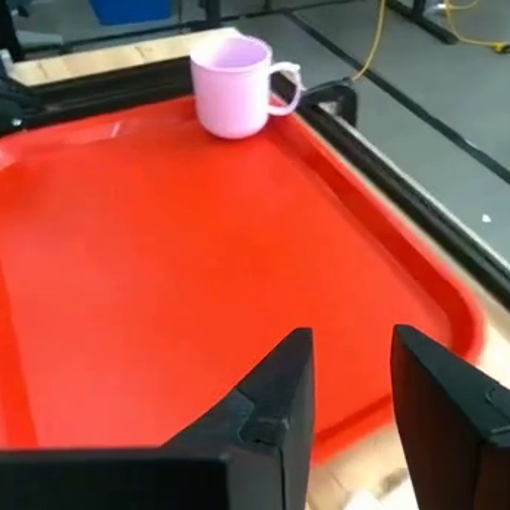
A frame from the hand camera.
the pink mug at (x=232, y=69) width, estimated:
4.7in
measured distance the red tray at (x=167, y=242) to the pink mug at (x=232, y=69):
7.6in
